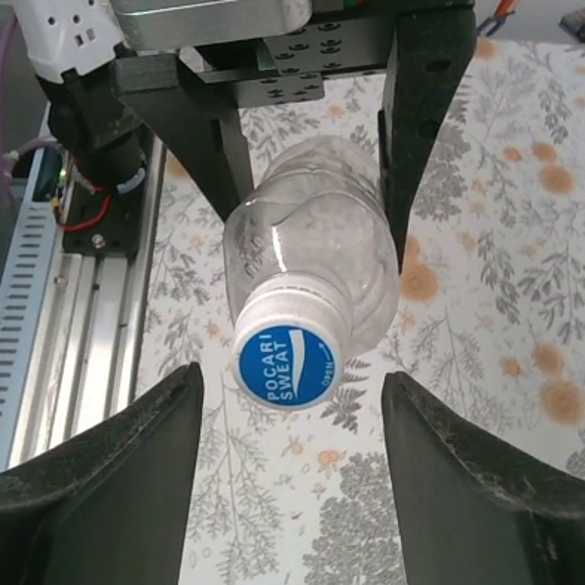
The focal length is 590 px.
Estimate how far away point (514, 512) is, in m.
0.06
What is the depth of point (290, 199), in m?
0.19
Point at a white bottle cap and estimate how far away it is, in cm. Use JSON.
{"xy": [293, 324], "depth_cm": 14.2}
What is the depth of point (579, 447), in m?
0.51
